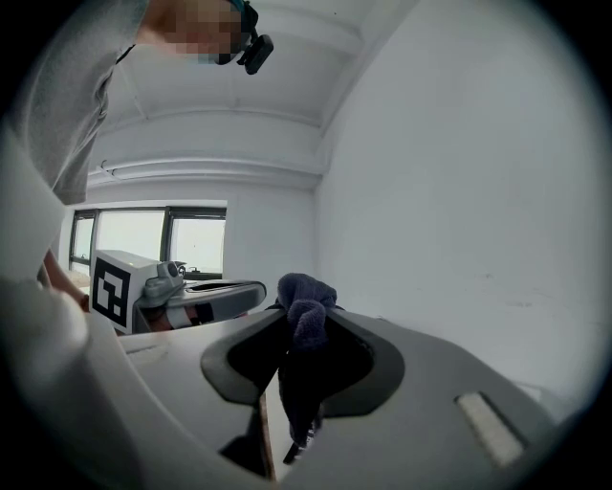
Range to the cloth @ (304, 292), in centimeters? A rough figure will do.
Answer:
The range from the camera to the cloth @ (304, 292) is 11 centimeters.
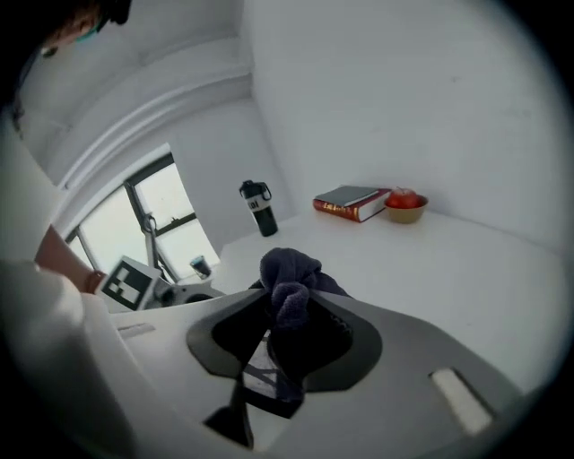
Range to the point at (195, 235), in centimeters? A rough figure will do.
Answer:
The range from the camera to the point at (195, 235) is 165 centimeters.
